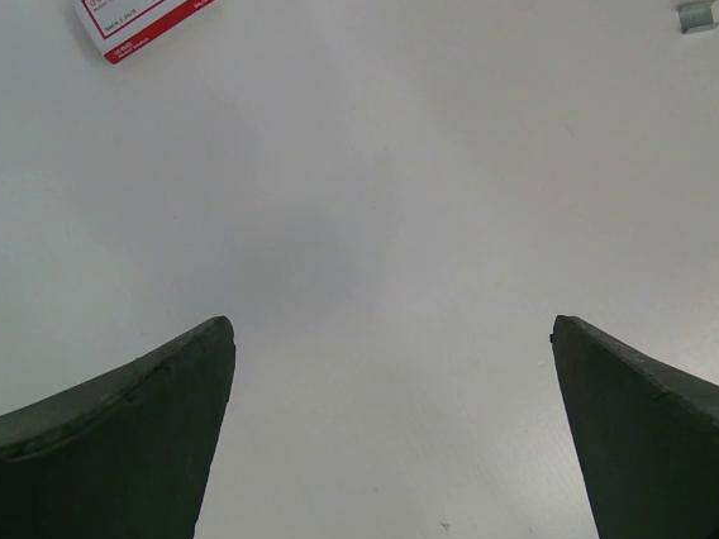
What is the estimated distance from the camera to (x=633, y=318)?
270 millimetres

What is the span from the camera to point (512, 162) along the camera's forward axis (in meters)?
0.281

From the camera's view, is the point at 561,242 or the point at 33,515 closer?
the point at 33,515

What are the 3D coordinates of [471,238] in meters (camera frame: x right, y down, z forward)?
(0.059, -0.016, 0.284)

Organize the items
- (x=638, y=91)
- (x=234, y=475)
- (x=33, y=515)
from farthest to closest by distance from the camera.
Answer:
(x=234, y=475), (x=638, y=91), (x=33, y=515)

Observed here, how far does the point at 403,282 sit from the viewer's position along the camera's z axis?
288 mm

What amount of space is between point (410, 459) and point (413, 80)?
0.659 ft

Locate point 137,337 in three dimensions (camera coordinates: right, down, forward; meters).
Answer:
(-0.121, 0.037, 0.308)

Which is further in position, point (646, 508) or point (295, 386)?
point (295, 386)

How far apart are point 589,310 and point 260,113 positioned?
8.05 inches

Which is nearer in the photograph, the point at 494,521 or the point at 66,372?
the point at 494,521

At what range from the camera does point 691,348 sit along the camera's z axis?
0.266 m

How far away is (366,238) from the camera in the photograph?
0.957ft

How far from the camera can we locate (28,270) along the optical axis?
0.318 meters

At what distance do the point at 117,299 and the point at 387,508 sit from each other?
18.5 centimetres

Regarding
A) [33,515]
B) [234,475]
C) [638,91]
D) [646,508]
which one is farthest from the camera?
[234,475]

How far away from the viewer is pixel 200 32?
30.7 centimetres

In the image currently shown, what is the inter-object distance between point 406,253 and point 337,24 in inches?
5.13

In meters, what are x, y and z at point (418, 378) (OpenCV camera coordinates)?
(0.031, 0.057, 0.286)

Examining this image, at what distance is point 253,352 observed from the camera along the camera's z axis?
0.299 metres

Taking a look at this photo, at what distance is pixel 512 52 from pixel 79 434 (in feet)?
0.896

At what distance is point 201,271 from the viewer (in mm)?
304

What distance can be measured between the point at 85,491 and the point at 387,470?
0.223m
